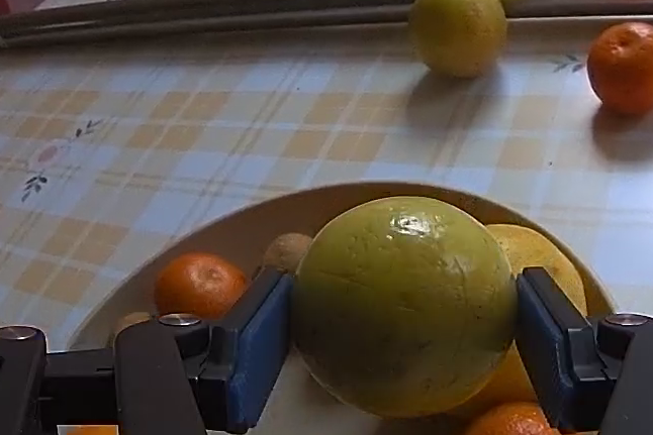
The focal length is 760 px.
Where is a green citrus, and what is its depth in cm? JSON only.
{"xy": [404, 318], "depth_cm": 12.9}
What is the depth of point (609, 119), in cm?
31.9
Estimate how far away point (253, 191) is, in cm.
34.0
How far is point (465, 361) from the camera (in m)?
0.132
